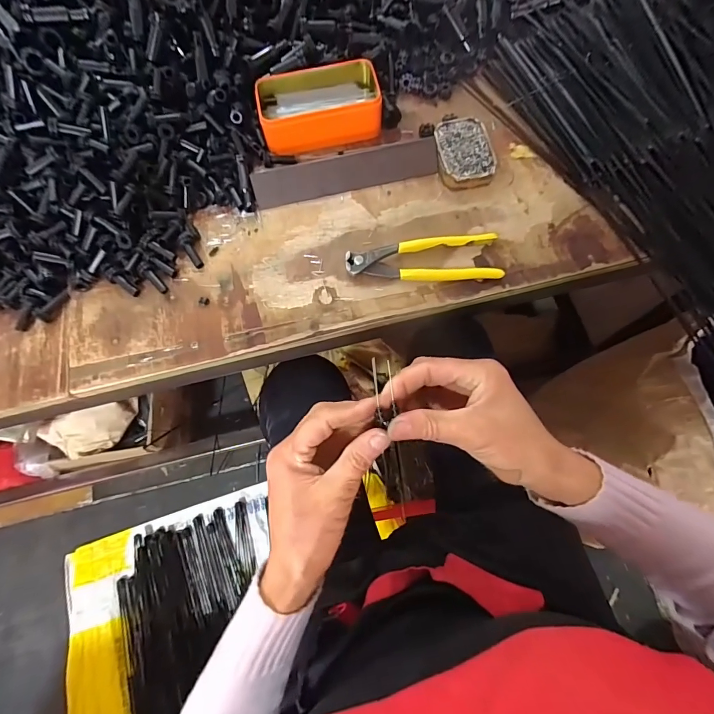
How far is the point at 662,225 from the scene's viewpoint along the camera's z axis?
412 millimetres

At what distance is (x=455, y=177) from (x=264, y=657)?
47.4 cm

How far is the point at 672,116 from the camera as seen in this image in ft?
1.407

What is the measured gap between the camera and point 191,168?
1.482 feet

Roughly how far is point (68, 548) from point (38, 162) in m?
1.042

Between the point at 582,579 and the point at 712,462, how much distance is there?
218mm

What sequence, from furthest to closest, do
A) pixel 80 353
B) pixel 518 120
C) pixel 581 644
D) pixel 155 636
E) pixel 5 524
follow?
pixel 5 524 → pixel 155 636 → pixel 518 120 → pixel 80 353 → pixel 581 644

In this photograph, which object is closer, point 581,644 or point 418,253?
point 581,644

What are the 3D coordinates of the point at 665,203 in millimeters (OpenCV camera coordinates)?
(328, -163, 412)

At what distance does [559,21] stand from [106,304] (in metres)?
0.641

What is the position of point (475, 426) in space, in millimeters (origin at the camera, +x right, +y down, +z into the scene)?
(78, 45, 255)

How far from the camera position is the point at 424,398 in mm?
313

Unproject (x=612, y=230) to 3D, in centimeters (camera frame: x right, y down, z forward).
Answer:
(28.0, -13.8, 42.5)

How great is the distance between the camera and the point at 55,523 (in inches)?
40.85

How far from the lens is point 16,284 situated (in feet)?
1.388

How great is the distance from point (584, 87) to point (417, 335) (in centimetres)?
34.9

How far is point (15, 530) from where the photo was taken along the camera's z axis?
1046 millimetres

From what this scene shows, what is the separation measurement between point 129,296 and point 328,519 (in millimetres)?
333

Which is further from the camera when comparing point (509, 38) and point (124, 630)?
point (124, 630)

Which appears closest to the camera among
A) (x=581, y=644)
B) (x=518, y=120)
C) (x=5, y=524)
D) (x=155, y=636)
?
(x=581, y=644)

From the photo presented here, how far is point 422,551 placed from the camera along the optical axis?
0.462 m

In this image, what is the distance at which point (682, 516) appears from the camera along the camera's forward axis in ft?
0.928
